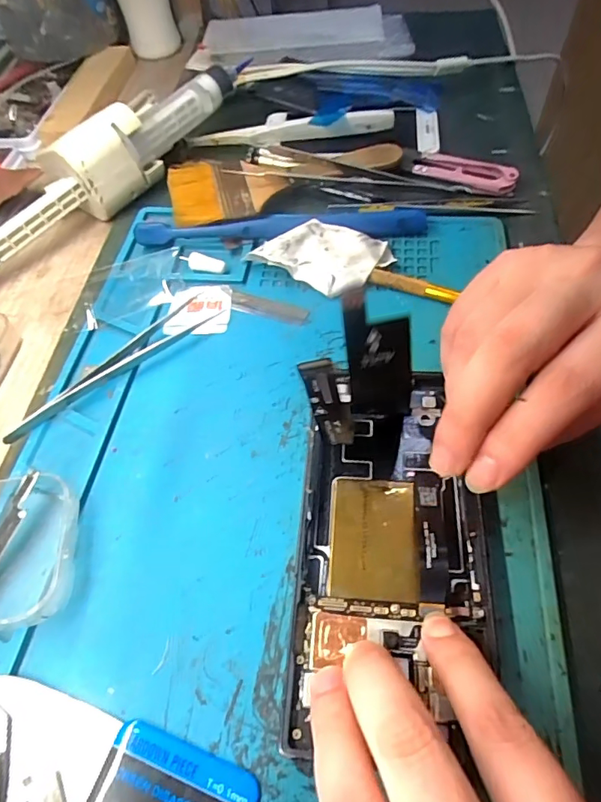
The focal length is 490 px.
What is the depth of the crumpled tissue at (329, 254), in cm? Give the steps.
Edge pixels: (246, 258), (395, 262)
True size parallel to the image plane ≈ 9.0 cm
Apparent size = sqrt((395 - 246)^2 + (262 - 258)^2) = 149 px
Depth = focal length * true size / apparent size = 490 * 9.0 / 149 = 29.6 cm
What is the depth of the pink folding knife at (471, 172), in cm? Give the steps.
Edge pixels: (411, 165), (516, 184)
True size parallel to the image plane ≈ 7.4 cm
Apparent size = sqrt((516 - 411)^2 + (184 - 165)^2) = 107 px
Depth = focal length * true size / apparent size = 490 * 7.4 / 107 = 33.9 cm
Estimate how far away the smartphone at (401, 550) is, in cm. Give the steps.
Edge pixels: (329, 359), (308, 761)
True size parallel to the image plane ≈ 17.3 cm
Apparent size = sqrt((329 - 308)^2 + (761 - 359)^2) = 403 px
Depth = focal length * true size / apparent size = 490 * 17.3 / 403 = 21.0 cm
